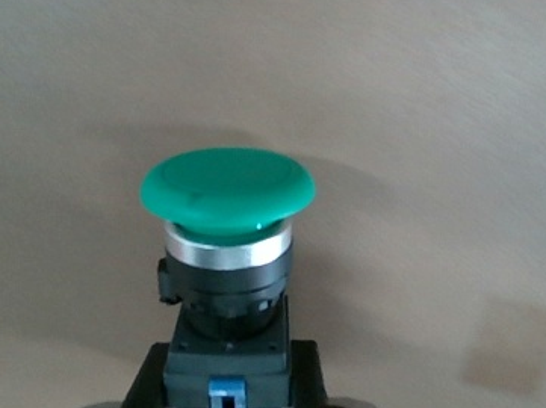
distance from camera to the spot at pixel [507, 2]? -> Somewhere near 14.5 centimetres.
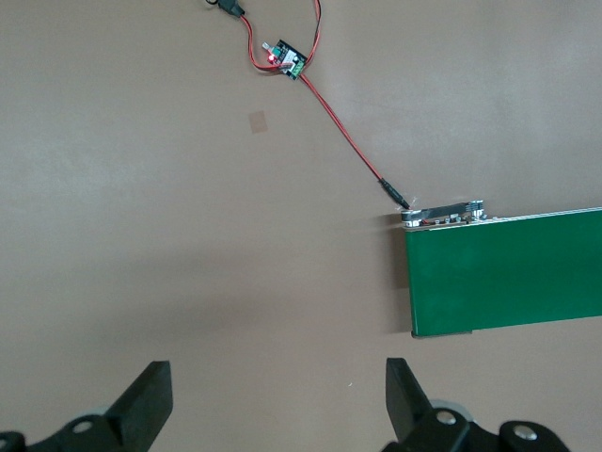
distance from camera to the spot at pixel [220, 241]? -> Somewhere near 56.1 centimetres.
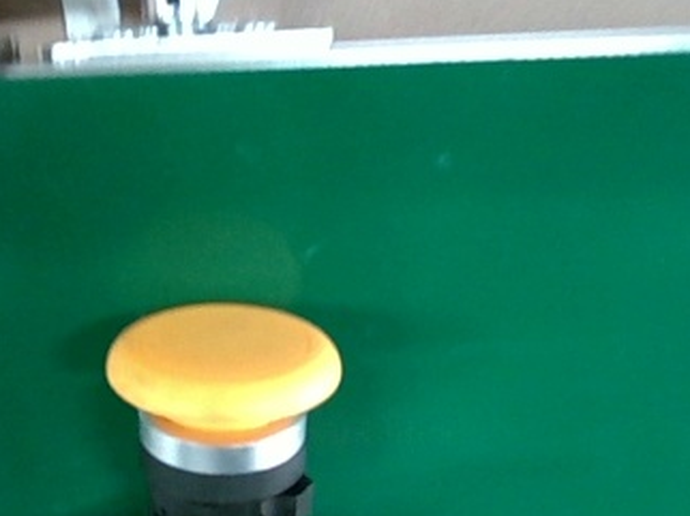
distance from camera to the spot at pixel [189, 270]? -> Somewhere near 14.9 centimetres.
